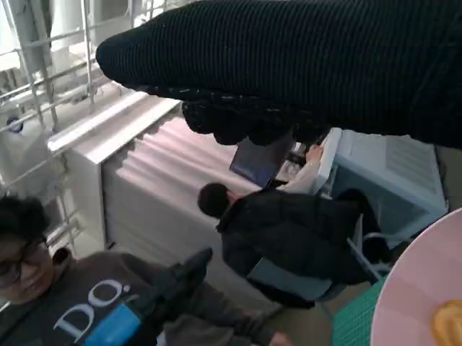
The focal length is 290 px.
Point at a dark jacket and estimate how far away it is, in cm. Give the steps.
Pixel: (300, 232)
Edge pixels: (290, 271), (295, 194)
Size in the image = sqrt((295 - 290)^2 + (271 - 194)^2) = 77 px
Physical size ≈ 31.0 cm
Depth = focal length * physical size / size in the image = 290 * 31.0 / 77 = 116.8 cm
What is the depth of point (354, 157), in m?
1.543
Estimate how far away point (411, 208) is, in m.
1.547
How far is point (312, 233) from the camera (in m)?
1.150
